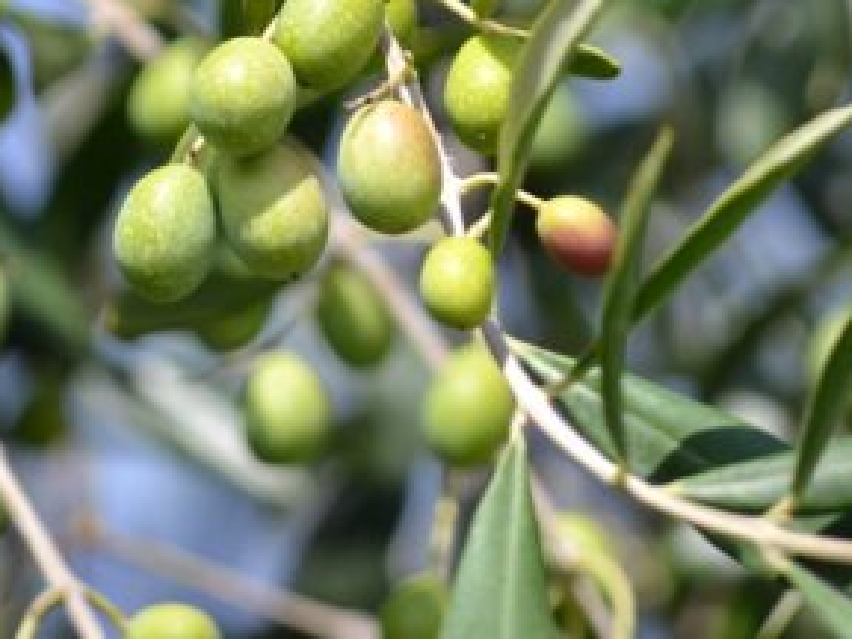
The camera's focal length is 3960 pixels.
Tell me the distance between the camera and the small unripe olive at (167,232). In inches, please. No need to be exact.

About 21 in.

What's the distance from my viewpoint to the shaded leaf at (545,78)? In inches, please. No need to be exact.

About 20 in.

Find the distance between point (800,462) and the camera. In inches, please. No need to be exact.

About 20 in.

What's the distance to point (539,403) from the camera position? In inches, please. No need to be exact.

About 20 in.

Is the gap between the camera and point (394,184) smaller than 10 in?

No.

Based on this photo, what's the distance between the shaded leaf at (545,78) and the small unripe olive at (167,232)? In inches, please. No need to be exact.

About 2 in.

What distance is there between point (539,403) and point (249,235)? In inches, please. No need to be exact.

About 2 in.

